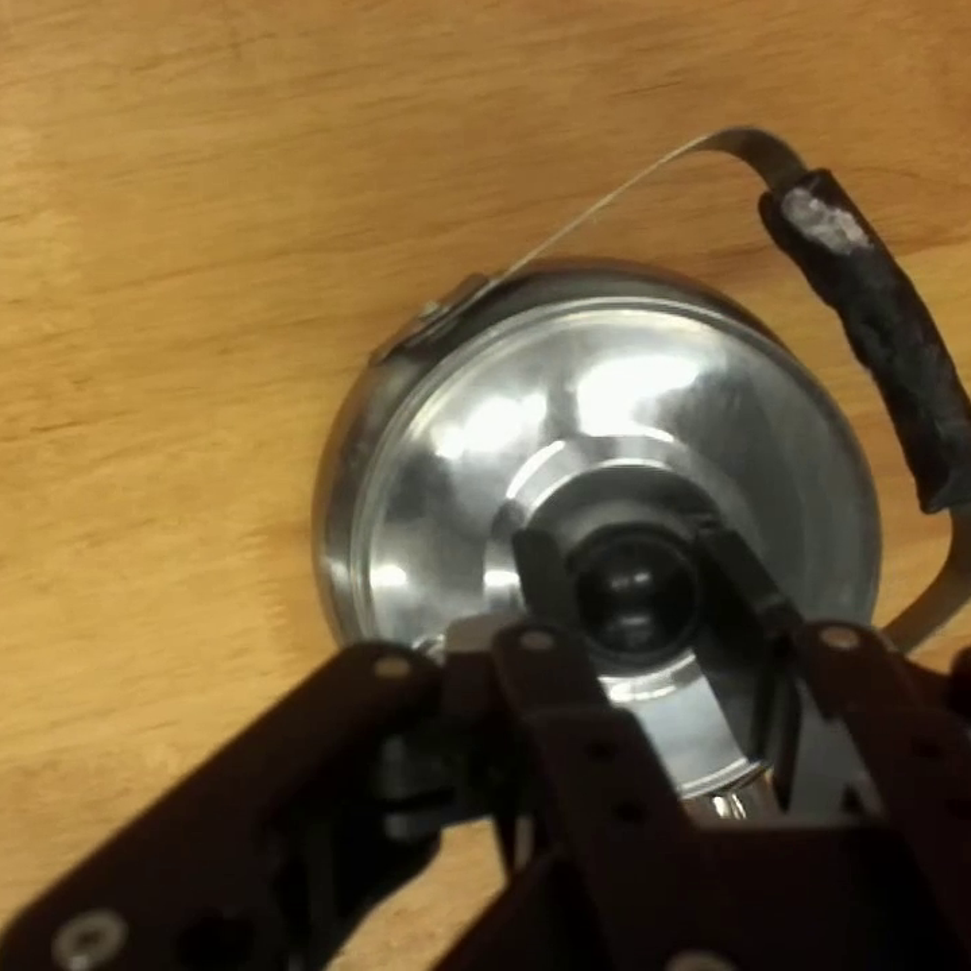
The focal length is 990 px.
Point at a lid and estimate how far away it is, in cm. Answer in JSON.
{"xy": [607, 409], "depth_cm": 17.3}
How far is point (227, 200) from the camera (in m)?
0.239
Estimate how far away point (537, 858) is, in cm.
9.5
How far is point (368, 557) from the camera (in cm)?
18.1
